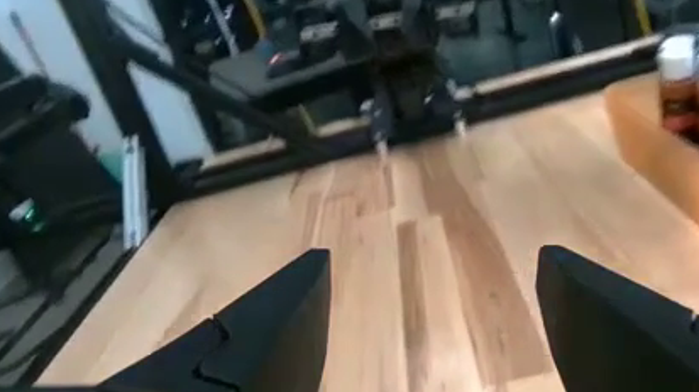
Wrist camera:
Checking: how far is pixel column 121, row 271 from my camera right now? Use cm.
63.3 centimeters
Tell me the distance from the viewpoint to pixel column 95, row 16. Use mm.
676 millimeters
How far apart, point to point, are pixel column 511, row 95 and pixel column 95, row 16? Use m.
0.536 meters
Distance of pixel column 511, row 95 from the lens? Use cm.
72.6 centimeters
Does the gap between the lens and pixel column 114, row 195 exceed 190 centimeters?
no
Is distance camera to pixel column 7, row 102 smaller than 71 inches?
yes
